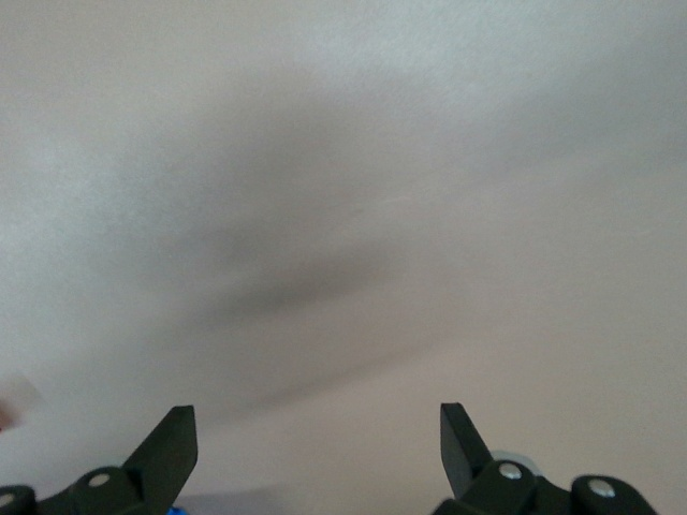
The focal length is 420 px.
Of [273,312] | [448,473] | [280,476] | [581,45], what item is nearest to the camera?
[448,473]

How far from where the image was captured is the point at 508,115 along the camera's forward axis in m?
0.285

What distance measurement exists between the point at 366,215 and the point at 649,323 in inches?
10.13

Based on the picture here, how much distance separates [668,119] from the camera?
0.283 meters

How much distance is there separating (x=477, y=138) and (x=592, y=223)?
113 millimetres

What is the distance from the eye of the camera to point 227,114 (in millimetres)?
289

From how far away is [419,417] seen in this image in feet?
1.283

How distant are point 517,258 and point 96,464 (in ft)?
1.508

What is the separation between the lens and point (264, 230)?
0.322m

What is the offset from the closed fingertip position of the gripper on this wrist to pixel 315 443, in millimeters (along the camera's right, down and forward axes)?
(-20, 122, 243)

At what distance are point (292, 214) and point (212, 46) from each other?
0.124 m

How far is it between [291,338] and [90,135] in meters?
0.218

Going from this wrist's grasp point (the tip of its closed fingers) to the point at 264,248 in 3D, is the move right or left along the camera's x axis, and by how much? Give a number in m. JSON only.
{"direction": "left", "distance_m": 0.053}

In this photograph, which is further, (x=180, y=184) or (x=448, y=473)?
(x=180, y=184)

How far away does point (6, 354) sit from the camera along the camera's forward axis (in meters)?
0.374

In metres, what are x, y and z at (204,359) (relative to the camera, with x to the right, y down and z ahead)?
(-0.127, 0.090, 0.371)

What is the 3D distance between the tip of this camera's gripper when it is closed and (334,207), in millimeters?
179

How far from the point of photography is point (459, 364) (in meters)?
0.367

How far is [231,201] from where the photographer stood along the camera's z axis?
1.028ft

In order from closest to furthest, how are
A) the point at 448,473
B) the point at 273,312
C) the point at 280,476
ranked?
the point at 448,473
the point at 273,312
the point at 280,476

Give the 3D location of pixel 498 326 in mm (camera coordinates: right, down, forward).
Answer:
(129, 57, 351)

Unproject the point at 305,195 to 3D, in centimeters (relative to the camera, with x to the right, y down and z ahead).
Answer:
(-3.0, -4.7, 31.1)

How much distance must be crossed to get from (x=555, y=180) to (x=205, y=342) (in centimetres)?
31.2

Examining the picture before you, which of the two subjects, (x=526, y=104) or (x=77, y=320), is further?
(x=77, y=320)

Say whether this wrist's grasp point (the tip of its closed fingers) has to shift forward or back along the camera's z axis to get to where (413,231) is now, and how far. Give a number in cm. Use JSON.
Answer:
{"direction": "forward", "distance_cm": 15.6}

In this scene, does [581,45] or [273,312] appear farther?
[273,312]

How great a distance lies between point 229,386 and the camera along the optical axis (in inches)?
15.05
